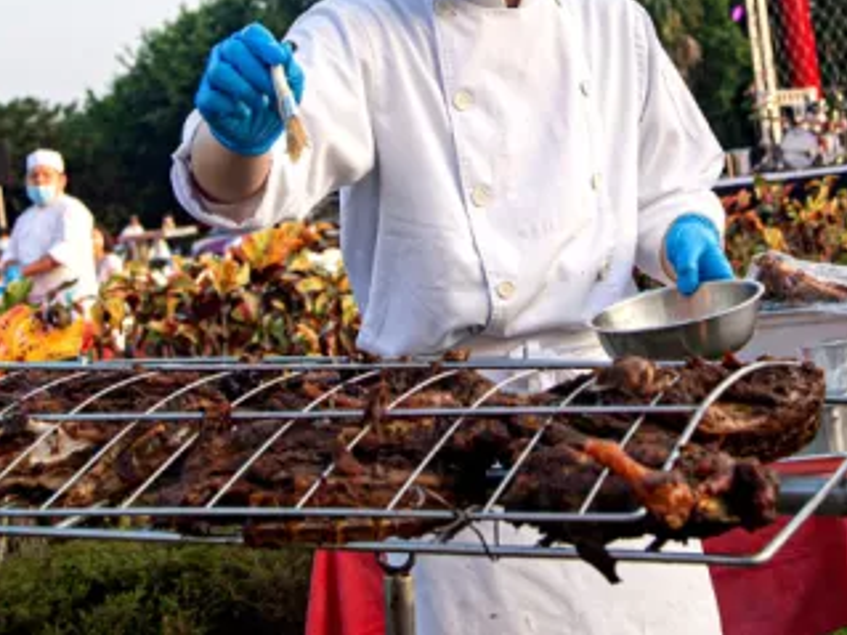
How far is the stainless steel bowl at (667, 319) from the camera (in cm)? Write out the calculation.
Edges: (593, 328), (759, 308)
True size ≈ 23.3 cm
Size in pixels = √((759 − 593)² + (328 − 308)²) = 167 px
Focal length ≈ 1590 px
Distance = focal length × true size ÷ size in pixels = 1590 × 23.3 ÷ 167 = 221.8 cm
